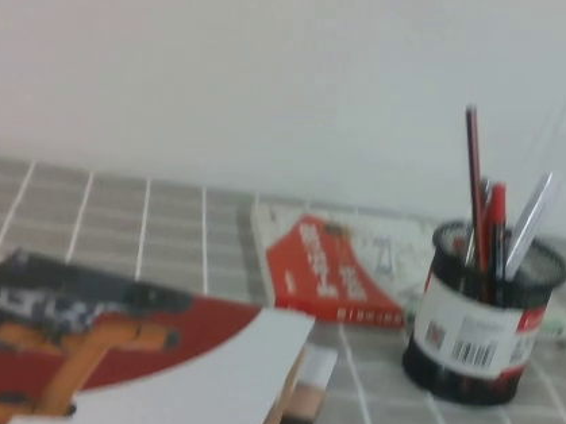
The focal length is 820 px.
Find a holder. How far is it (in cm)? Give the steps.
Pixel: (478, 328)
Edges: (422, 302), (536, 332)
Apparent span = √((536 − 422)² + (332 − 302)²) = 118 px
Physical span ≈ 7.6 cm
Depth = focal length × physical span ÷ apparent span = 820 × 7.6 ÷ 118 = 52.8 cm
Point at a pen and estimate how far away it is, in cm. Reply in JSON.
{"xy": [473, 155], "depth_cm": 53.6}
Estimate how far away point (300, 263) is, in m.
0.64
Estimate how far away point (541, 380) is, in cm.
59.5
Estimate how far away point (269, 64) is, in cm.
72.4
